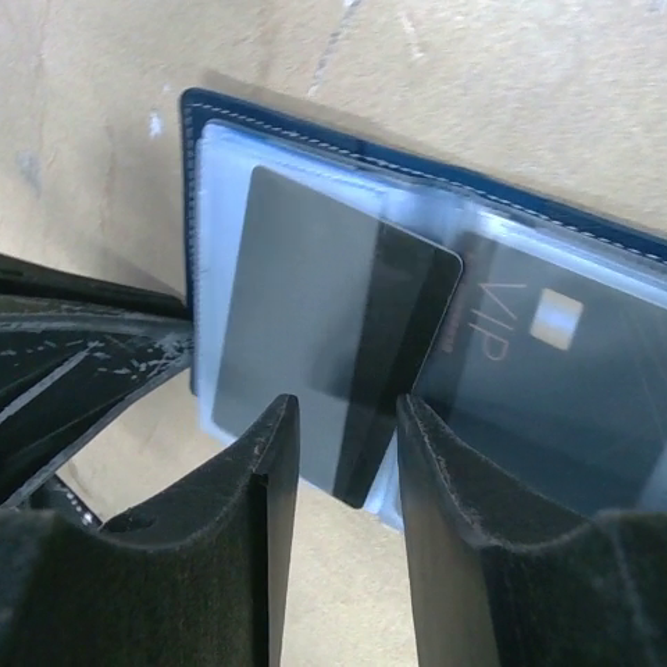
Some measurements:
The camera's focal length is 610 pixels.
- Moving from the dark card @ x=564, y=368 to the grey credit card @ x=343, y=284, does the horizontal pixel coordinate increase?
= no
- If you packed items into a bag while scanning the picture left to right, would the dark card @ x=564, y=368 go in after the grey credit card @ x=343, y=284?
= yes
